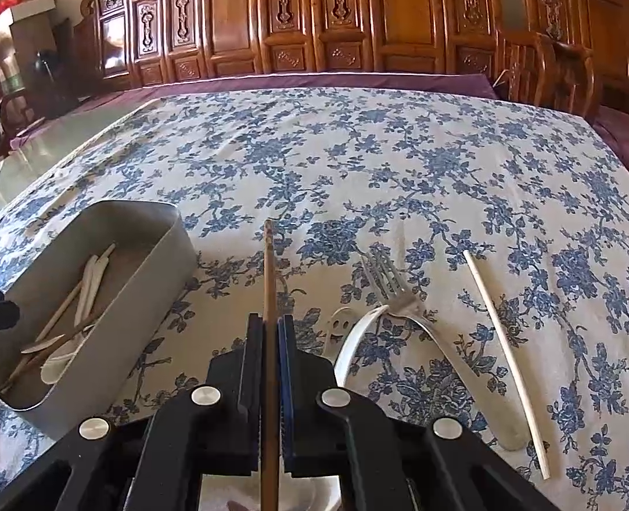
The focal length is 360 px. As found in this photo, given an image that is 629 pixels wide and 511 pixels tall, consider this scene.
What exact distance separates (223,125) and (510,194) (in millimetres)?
449

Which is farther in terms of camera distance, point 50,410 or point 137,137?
point 137,137

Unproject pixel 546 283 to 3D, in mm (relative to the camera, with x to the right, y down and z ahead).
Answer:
(194, 25, 252)

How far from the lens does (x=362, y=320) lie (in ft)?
0.763

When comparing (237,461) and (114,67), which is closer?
(237,461)

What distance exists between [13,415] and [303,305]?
0.253m

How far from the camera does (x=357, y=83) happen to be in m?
1.031

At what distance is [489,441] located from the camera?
0.173 metres

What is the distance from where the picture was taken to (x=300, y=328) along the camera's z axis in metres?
0.249

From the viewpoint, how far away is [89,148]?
574mm

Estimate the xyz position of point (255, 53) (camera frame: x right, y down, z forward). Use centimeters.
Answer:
(-21.6, -80.9, 125.5)

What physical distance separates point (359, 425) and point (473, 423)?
6.07 inches

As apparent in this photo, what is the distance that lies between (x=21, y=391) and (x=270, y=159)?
15.04 inches

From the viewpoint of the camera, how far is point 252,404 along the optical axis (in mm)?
80

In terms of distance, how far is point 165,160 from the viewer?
47.8 cm

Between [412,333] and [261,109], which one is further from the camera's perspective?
[261,109]

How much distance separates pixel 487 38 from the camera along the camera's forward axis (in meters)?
0.976

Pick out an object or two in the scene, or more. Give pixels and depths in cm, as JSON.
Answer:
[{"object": "floral desk", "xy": [388, 172], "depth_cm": 39.1}]
